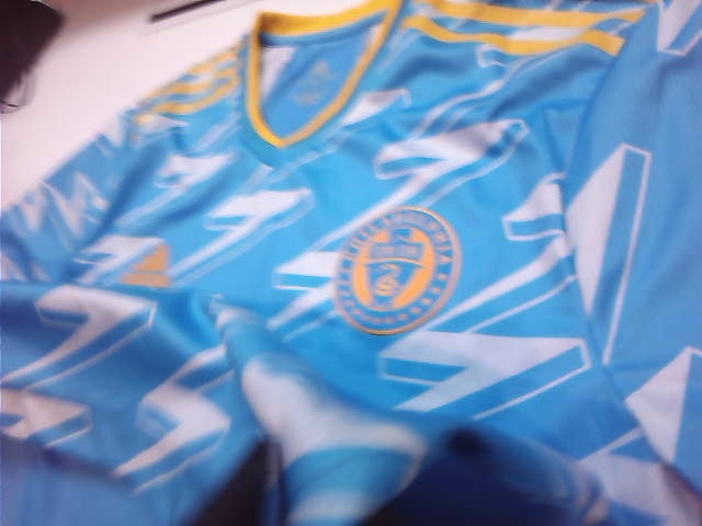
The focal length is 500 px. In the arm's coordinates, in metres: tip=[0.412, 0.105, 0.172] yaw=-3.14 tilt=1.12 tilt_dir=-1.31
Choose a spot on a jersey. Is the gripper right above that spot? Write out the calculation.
Jersey: at (374, 175)
Spot straight below the gripper: (495, 503)
Offset right in the image ≈ -0.054 m
Offset up in the image ≈ 0.181 m
Image right, in the arm's axes = (cos(yaw), sin(yaw)) = (cos(-3.14), sin(-3.14)) = (-1.000, -0.002)
Image up, in the arm's axes = (-sin(yaw), cos(yaw)) = (0.002, -1.000)
Move = offset right × image right + offset up × image up = -0.054 × (-1.000, -0.002) + 0.181 × (0.002, -1.000) = (0.054, -0.181) m
New position = tip + move = (0.412, 0.105) + (0.054, -0.181) = (0.466, -0.076) m
Length of the move = √(0.054² + (-0.181)²) = 0.189 m
Lined up (within 0.02 m)? 0.189 ≥ 0.02, so no
